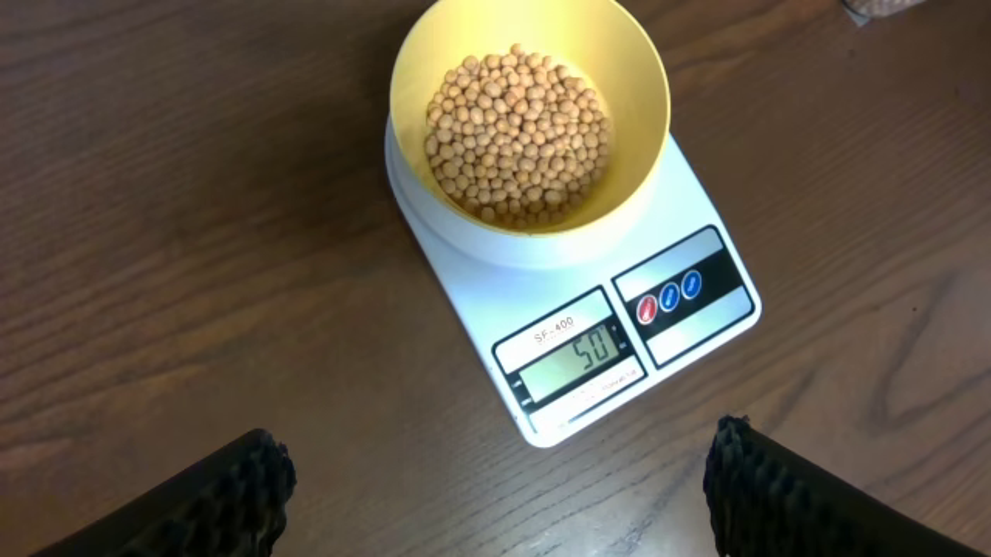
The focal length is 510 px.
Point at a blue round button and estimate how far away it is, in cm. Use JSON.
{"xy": [692, 279], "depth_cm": 27.2}
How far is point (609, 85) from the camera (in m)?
0.246
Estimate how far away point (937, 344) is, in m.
0.298
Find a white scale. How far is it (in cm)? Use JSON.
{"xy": [586, 327], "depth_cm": 26.3}
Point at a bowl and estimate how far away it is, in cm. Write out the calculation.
Position in the image: (586, 31)
Edge pixels: (392, 118), (669, 118)
Apparent size = 669 - 392 = 277 px
True size ≈ 11.6 cm
Depth = focal length · true size / apparent size = 510 · 11.6 / 277 = 21.4 cm
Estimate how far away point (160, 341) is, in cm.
26.3
